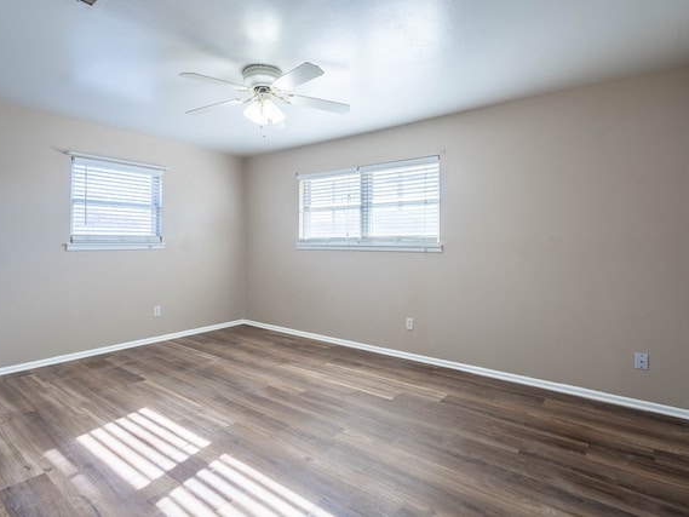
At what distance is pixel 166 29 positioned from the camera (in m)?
2.22

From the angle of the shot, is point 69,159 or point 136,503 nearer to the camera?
point 136,503

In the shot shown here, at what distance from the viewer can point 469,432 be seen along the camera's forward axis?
238 cm

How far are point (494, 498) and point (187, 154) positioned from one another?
4768 mm

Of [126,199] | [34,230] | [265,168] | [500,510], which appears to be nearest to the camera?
[500,510]

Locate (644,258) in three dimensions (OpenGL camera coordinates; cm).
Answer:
(215, 0, -268)

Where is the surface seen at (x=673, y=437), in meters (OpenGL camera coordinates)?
(2.02, -1.10, -2.30)

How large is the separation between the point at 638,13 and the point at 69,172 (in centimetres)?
474

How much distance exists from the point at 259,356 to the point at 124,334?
164 centimetres

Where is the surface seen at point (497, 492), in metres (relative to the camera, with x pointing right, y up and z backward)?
(0.73, -1.12, -1.80)

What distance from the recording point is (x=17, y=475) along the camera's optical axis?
194 cm

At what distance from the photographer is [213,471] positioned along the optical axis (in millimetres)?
1979

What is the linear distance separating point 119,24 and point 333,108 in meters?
1.36

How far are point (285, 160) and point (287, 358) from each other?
2602 mm

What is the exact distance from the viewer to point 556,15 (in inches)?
79.5

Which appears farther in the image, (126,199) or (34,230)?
(126,199)

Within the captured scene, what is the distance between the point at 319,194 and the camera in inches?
187

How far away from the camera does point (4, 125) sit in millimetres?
3445

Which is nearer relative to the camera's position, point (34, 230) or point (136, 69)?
point (136, 69)

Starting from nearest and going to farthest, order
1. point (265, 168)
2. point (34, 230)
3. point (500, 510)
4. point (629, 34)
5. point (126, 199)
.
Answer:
point (500, 510) < point (629, 34) < point (34, 230) < point (126, 199) < point (265, 168)

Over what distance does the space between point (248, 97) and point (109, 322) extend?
2.92m

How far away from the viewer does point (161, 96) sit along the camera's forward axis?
3204mm

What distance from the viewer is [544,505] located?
67.3 inches
